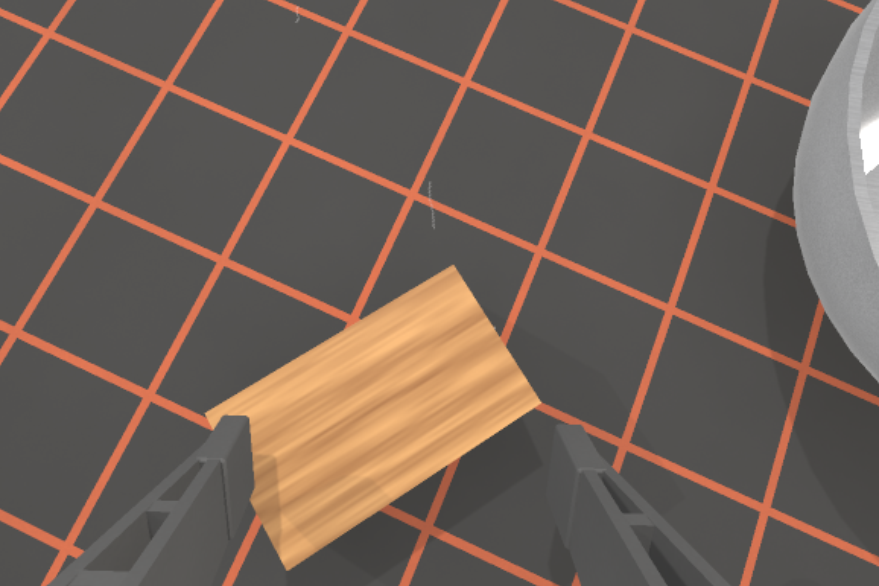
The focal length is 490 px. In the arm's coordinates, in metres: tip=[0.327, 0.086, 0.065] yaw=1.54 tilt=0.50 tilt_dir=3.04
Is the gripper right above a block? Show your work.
Block: at (374, 413)
Going straight down, the gripper lands at: (399, 448)
Gap right in the image ≈ -0.006 m
Gap up in the image ≈ 0.009 m
Image right, in the arm's axes = (cos(yaw), sin(yaw)) = (cos(1.54), sin(1.54)) = (0.031, 1.000)
Image up, in the arm's axes = (-sin(yaw), cos(yaw)) = (-1.000, 0.031)
Move = gap right × image right + gap up × image up = -0.006 × (0.031, 1.000) + 0.009 × (-1.000, 0.031) = (-0.009, -0.006) m
Target = tip + move = (0.327, 0.086) + (-0.009, -0.006) = (0.318, 0.080) m
Distance to move = √((-0.009)² + (-0.006)²) = 0.011 m
Lined up (within 0.02 m)? 0.011 < 0.02, so yes
